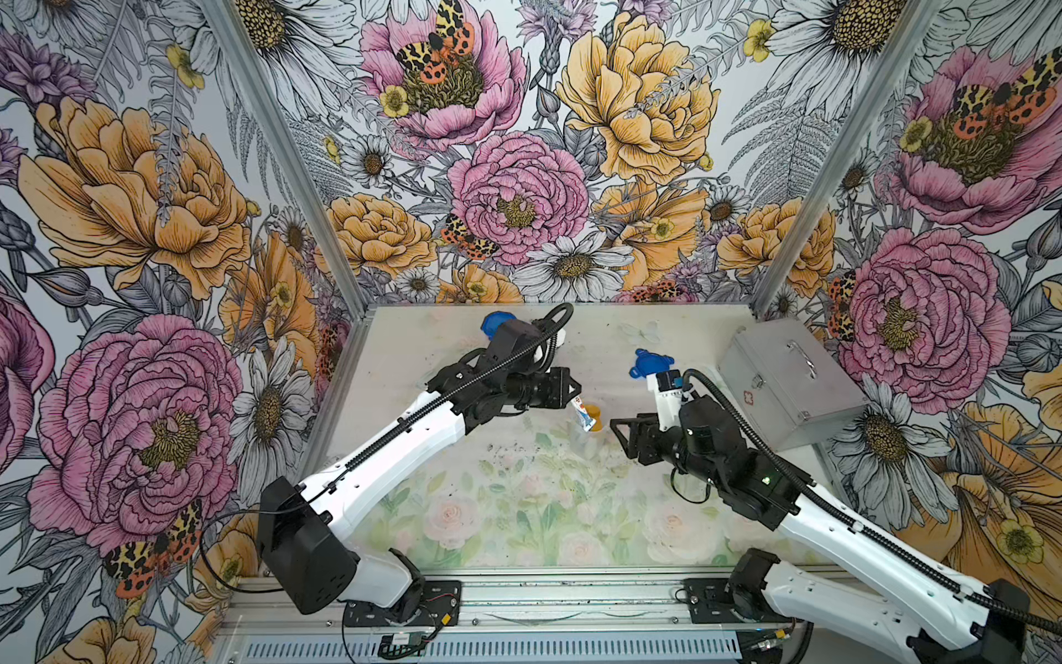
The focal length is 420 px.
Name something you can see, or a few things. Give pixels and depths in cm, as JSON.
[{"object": "silver metal case", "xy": [784, 365], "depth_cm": 93.5}]
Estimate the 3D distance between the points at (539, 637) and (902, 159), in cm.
109.1
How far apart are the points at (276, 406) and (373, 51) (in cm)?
73.1
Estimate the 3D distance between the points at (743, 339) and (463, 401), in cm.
71.6
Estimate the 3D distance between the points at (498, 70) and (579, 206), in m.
0.338
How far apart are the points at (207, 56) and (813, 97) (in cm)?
112.3
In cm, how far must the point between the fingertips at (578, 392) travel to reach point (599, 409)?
14.6
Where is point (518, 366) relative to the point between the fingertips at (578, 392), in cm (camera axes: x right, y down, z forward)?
-9.7, -5.5, -15.9
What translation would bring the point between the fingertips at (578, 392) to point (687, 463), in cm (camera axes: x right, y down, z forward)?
14.5, 8.7, -14.3
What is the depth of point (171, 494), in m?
0.638
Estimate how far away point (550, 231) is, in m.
1.084
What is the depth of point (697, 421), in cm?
54.8
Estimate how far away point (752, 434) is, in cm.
47.6
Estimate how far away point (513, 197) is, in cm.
101.0
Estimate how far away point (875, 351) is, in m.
0.848
